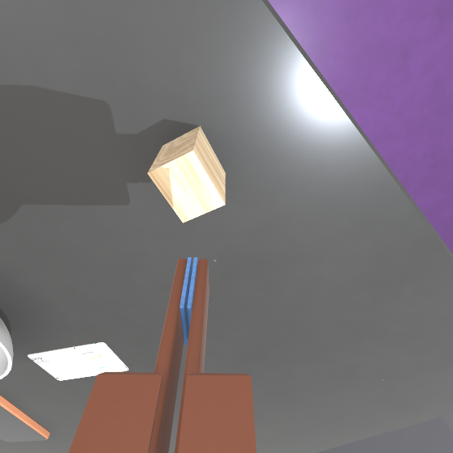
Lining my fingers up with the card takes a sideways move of 13.8 cm left.
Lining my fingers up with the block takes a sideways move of 0.5 cm left.
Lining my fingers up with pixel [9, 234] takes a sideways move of 13.7 cm left.
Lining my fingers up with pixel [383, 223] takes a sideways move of 11.4 cm right.
